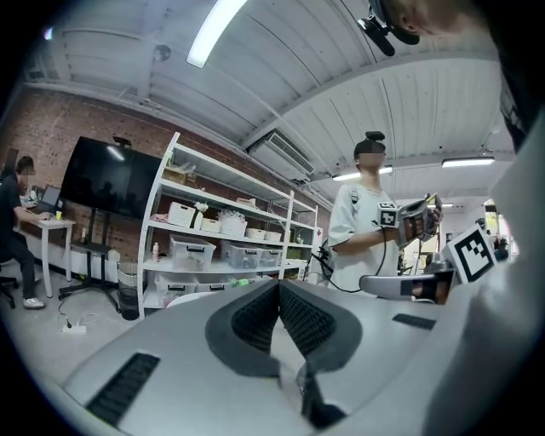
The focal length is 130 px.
From the surface at (289, 157), how far is the surface at (277, 271)? Report lengths in m. Number only.
=> 2.4
From the surface at (249, 183), how far is the surface at (177, 134)? Report lengths in m. Number only.
=> 1.2
From the surface at (299, 107), how far is the surface at (211, 161)? Report lengths in m. Number only.
=> 1.3
Distance from camera: which is greater, the surface at (211, 161) or the surface at (289, 157)?
=> surface at (289, 157)
